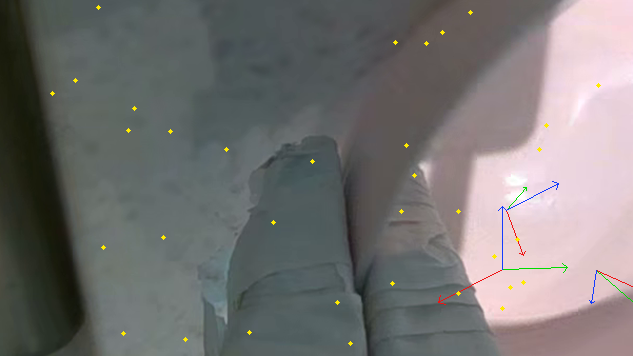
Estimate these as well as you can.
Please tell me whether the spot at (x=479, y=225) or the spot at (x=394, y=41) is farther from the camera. The spot at (x=479, y=225)
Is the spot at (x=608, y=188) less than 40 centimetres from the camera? Yes
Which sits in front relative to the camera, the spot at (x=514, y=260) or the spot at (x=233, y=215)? The spot at (x=233, y=215)
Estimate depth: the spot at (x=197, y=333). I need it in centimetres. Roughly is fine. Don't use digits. Seventeen centimetres
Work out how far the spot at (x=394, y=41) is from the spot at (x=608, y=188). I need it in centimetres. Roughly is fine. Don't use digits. Seven centimetres
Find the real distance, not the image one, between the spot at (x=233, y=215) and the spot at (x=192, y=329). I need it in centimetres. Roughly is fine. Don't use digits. Four centimetres
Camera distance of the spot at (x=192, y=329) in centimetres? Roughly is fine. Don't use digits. Seventeen centimetres
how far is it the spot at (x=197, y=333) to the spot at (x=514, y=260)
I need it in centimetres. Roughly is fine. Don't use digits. Eight centimetres
